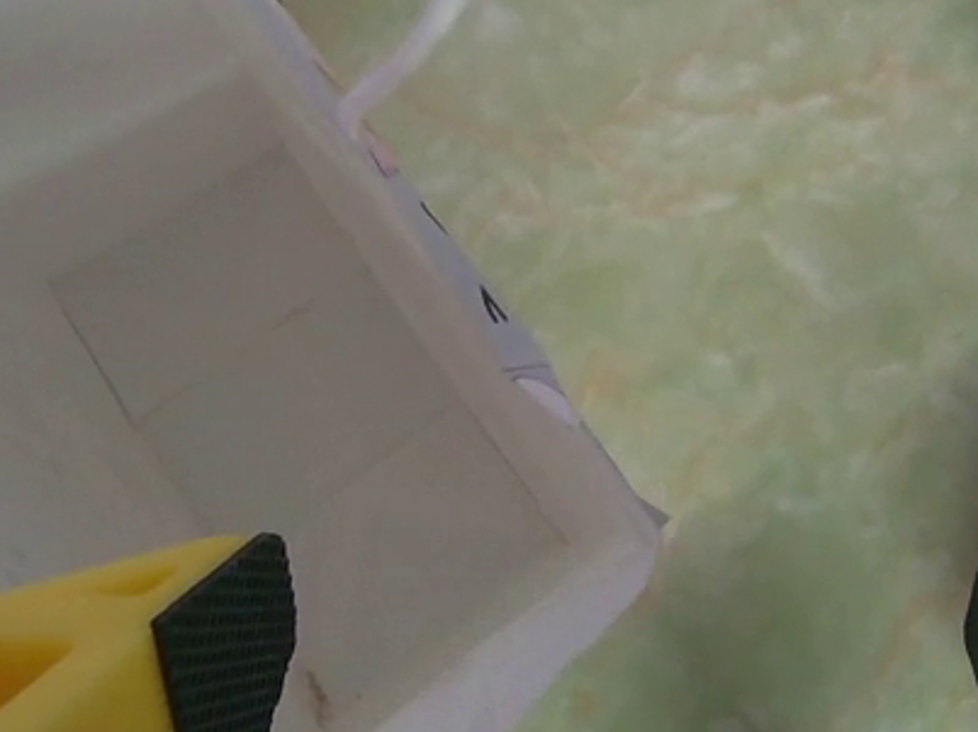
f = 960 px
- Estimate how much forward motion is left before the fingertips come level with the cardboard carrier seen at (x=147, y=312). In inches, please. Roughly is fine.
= 10
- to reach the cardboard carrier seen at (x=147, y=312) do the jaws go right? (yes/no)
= no
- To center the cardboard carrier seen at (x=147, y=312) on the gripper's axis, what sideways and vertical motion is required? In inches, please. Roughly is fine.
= left 8, down 6
